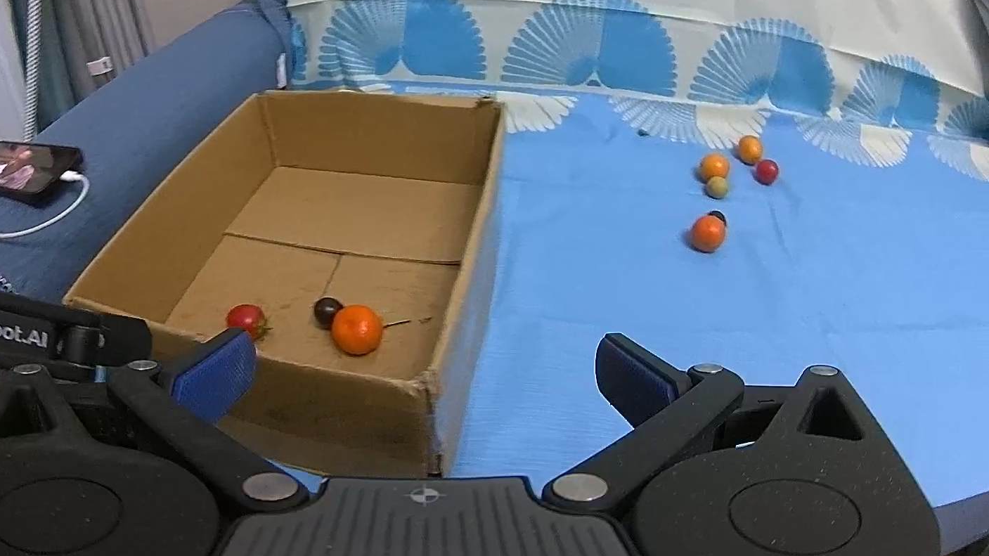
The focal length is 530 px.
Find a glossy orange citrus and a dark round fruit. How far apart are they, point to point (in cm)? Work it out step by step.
Glossy orange citrus: pixel (355, 330), depth: about 38.0 cm
Dark round fruit: pixel (327, 307), depth: about 40.8 cm
Difference in the image plane: about 2.8 cm
Depth difference = 40.8 - 38.0 = 2.8 cm
Distance = sqrt(difference in the image plane^2 + depth difference^2) = sqrt(2.8^2 + 2.8^2) = 4.0 cm
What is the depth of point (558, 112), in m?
0.716
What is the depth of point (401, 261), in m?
0.484
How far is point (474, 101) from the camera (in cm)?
51.8
